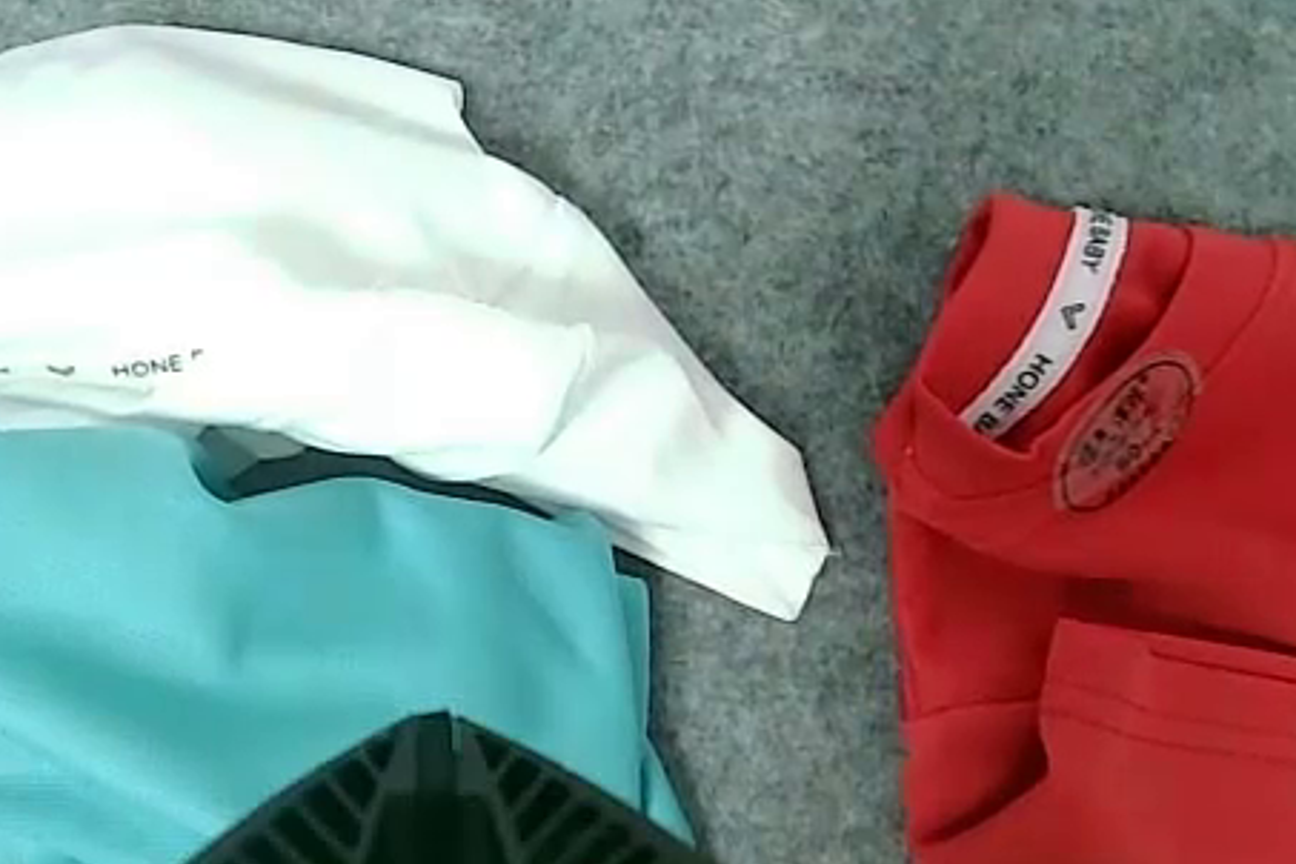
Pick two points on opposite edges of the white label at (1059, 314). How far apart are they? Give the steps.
Physical span ~ 4.8 cm
Endpoints: (992, 437), (1113, 216)
Span in the image = sqrt((1113 - 992)**2 + (437 - 216)**2) = 252 px
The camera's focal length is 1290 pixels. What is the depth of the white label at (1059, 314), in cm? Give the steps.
Distance = focal length * physical span / span in the image = 1290 * 4.8 / 252 = 24.6 cm
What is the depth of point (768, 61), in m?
0.276
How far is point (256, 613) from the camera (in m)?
0.222
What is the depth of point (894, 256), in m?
0.275
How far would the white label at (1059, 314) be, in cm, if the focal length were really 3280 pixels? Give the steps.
Distance = focal length * physical span / span in the image = 3280 * 4.8 / 252 = 62.5 cm
